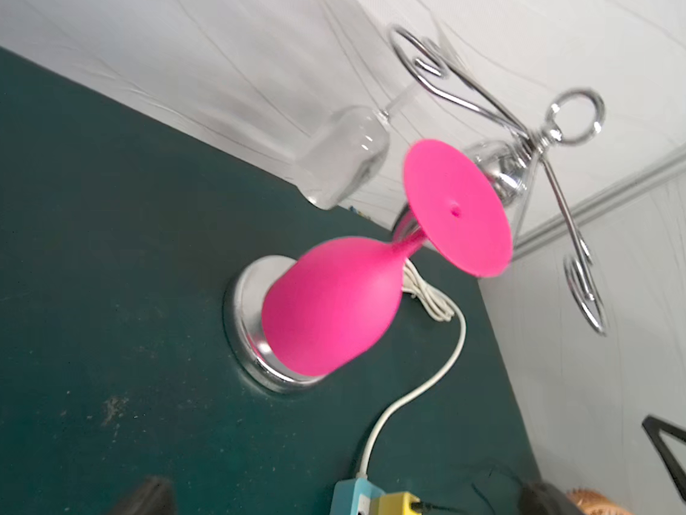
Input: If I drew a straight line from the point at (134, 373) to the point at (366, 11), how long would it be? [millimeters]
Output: It's about 371 millimeters.
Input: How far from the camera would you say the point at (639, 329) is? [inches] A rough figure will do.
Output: It's roughly 28 inches from the lens.
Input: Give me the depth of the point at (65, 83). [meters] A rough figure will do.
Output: I'd estimate 0.39 meters.
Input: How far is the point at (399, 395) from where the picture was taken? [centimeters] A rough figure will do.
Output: I'd estimate 53 centimeters.
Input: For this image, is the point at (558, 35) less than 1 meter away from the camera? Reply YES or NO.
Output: YES
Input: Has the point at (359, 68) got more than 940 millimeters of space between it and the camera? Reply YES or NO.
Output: NO
